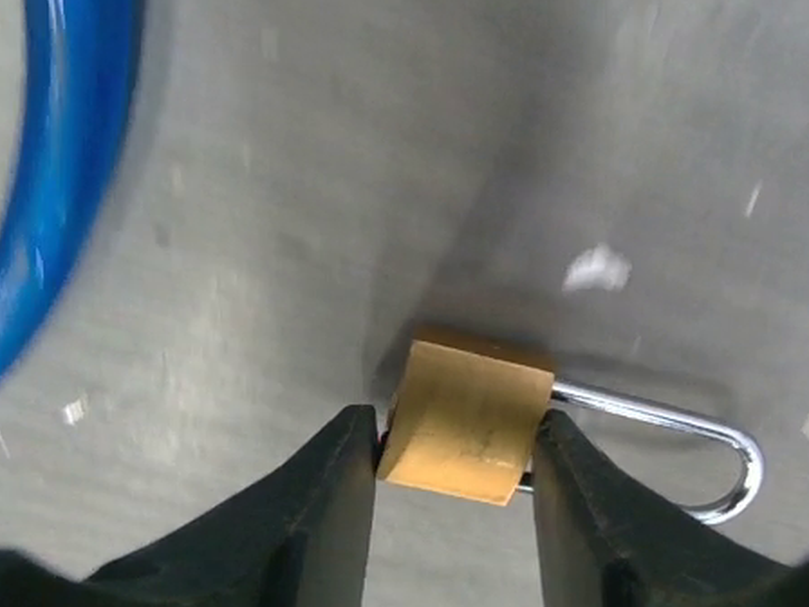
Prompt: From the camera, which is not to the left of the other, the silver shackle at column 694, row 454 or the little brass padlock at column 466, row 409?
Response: the silver shackle

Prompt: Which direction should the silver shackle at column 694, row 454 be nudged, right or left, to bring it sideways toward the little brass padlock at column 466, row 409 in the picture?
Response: left

